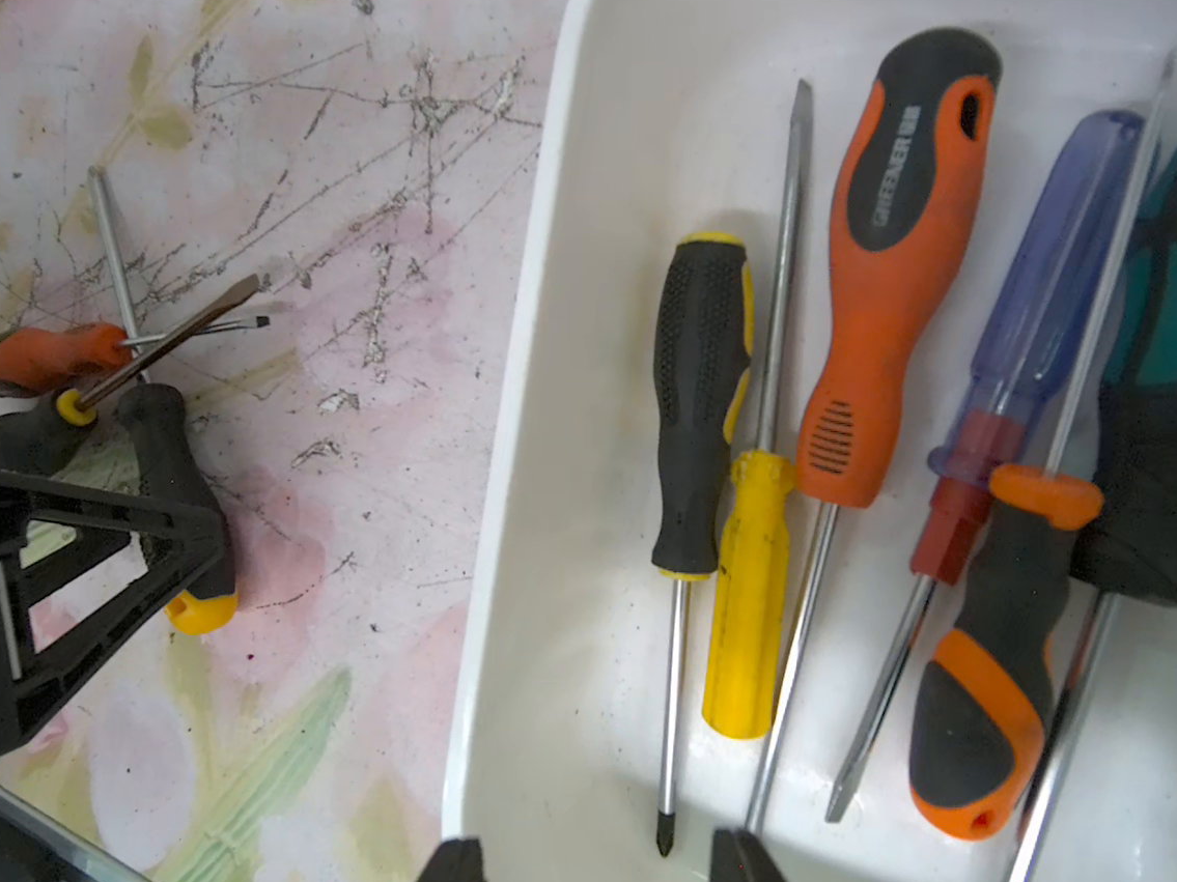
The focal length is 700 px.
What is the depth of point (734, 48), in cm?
18.5
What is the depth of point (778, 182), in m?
0.193
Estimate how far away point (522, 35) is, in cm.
22.4
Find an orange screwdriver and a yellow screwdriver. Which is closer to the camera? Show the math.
Orange screwdriver: at (913, 172), depth: about 15.3 cm
Yellow screwdriver: at (739, 694), depth: about 17.9 cm
Depths: 15.3 < 17.9
Closer to the camera: orange screwdriver
